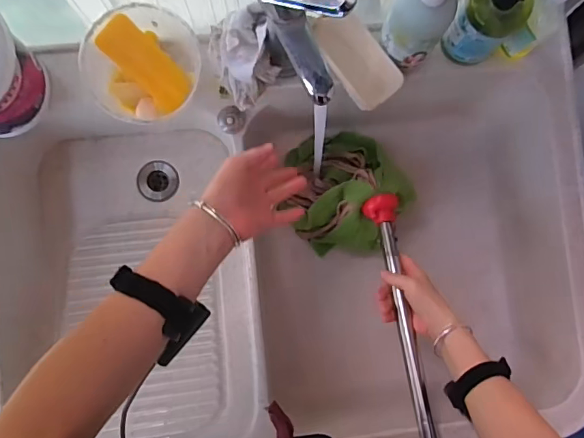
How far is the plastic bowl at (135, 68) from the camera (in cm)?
58.9
